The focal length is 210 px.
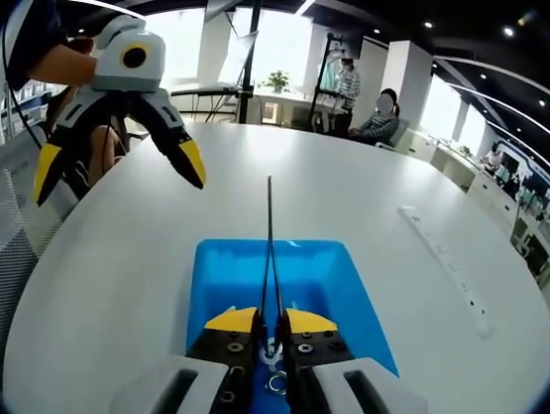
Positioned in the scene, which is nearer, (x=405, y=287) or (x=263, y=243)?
(x=263, y=243)

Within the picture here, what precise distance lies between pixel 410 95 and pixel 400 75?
429 millimetres

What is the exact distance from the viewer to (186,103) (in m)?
3.528

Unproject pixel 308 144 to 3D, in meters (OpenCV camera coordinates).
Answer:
(0.098, -0.182, 0.586)

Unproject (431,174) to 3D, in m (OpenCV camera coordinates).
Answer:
(0.638, -0.141, 0.673)

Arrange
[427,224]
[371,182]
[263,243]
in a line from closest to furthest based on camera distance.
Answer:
[263,243] < [427,224] < [371,182]

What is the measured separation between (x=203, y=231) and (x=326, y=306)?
158mm

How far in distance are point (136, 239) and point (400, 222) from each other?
0.402m

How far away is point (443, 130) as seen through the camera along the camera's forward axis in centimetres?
339.7

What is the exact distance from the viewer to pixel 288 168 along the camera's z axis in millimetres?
420

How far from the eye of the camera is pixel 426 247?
27.4cm

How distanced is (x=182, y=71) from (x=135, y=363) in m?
4.350

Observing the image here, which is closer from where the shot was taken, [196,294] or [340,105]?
[196,294]

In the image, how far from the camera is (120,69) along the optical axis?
0.125 metres

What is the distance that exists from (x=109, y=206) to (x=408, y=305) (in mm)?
415

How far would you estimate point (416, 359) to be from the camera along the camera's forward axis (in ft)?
0.413

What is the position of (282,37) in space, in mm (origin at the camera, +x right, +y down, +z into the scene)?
(160, -3192, 2978)

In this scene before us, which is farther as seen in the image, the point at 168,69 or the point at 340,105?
the point at 168,69

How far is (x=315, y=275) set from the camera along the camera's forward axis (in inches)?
7.36

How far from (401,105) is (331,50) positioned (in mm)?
2517

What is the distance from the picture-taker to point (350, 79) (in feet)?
5.464

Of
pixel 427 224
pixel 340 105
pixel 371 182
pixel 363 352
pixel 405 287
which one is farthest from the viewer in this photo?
pixel 340 105

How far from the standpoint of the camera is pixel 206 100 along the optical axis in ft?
11.371
